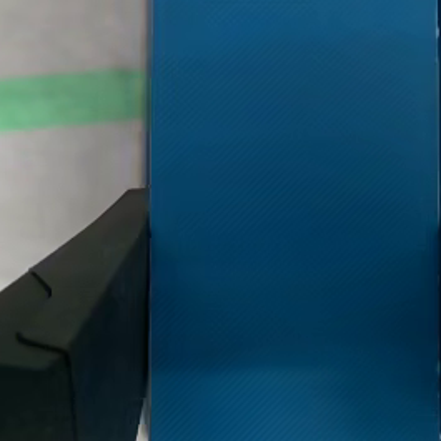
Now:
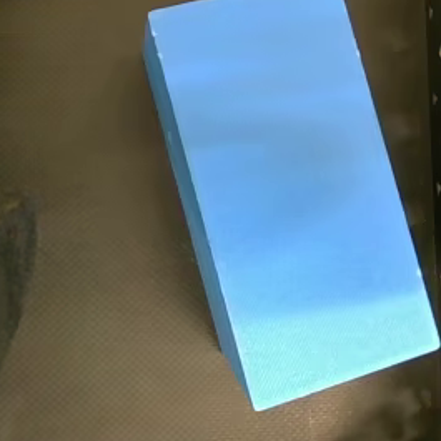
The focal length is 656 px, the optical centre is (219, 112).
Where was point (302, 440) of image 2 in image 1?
hidden
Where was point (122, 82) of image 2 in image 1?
hidden
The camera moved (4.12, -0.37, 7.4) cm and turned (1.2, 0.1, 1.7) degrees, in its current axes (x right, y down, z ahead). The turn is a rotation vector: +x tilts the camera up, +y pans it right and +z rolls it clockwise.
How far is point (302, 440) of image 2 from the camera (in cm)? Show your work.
In image 1: hidden, so can't triangulate
Depth by eye ≈ 16.8 cm
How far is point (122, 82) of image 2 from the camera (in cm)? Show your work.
In image 1: hidden, so can't triangulate
Depth by eye ≈ 17.1 cm
